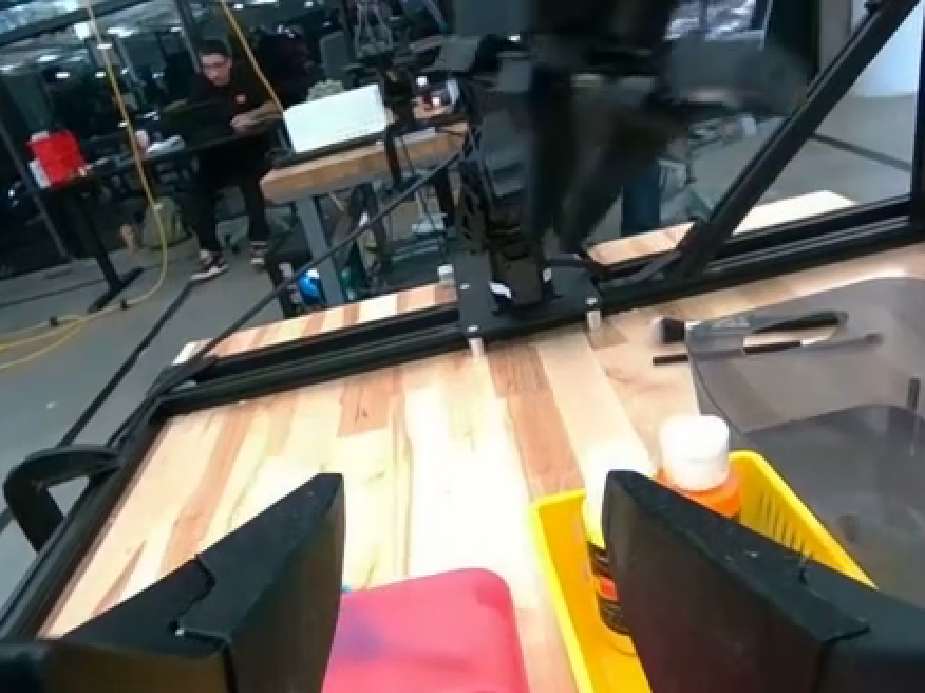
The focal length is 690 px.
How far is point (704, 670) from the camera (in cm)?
7.7
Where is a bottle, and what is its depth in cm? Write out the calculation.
Location: (693, 436)
Edge pixels: (661, 469), (728, 464)
Size in the image = √((728 − 661)² + (469 − 464)²) = 67 px
Actual size ≈ 2.6 cm
Depth = focal length × actual size ÷ size in the image = 690 × 2.6 ÷ 67 = 26.8 cm
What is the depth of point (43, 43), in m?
4.172
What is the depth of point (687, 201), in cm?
255.2
